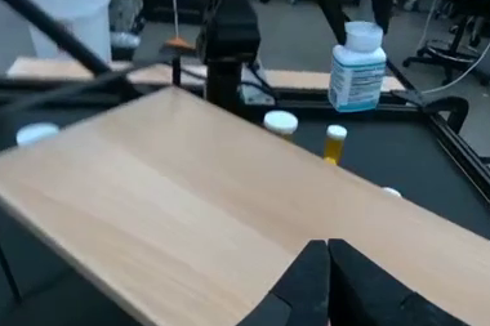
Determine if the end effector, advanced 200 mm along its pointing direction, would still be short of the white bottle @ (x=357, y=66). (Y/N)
Y.
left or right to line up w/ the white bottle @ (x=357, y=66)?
Right.
